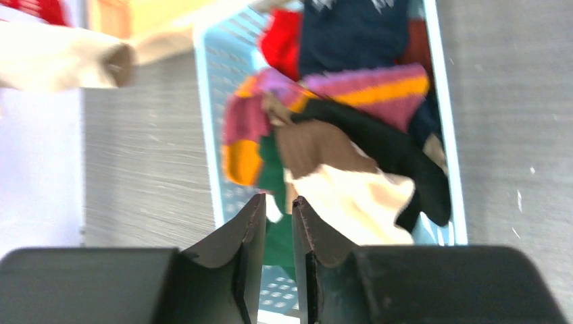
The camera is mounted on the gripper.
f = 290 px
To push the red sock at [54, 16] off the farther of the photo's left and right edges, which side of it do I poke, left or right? left
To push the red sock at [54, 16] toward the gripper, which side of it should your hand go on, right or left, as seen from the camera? left
